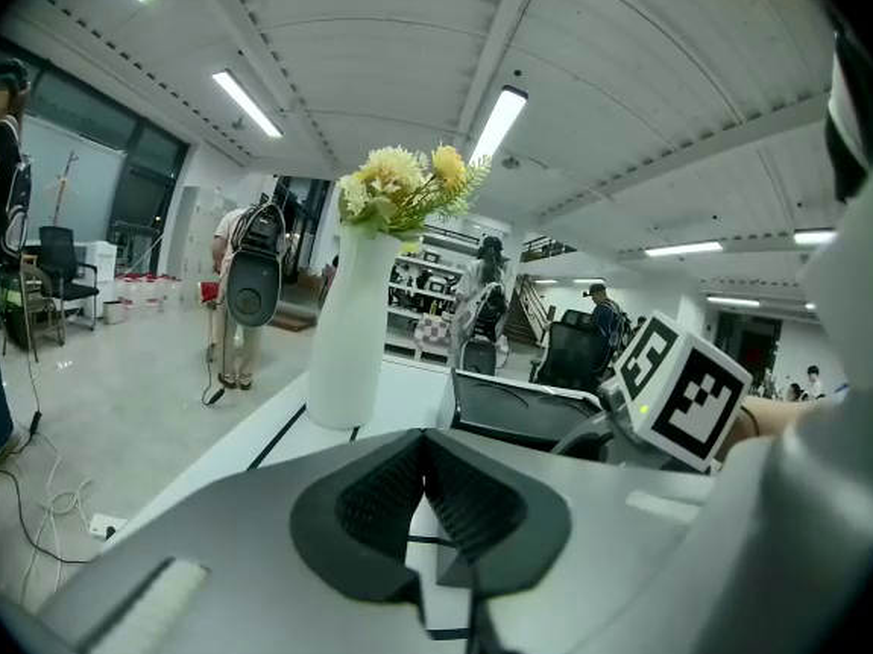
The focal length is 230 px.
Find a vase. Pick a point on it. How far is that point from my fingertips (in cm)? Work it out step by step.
Where the fingertips would meet: pixel (442, 426), depth ~ 11.0 cm
Vase: pixel (351, 328), depth ~ 24.8 cm
Forward = object depth - fingertip depth = 24.8 - 11.0 = 13.8 cm
Right of the fingertips ~ -9.2 cm
Down from the fingertips ~ -4.6 cm
Distance = sqrt(forward**2 + right**2 + down**2) = sqrt(13.8**2 + (-9.2)**2 + (-4.6)**2) = 17.2 cm
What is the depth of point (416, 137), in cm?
241.8
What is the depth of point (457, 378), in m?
0.336
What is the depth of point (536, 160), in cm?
224.9
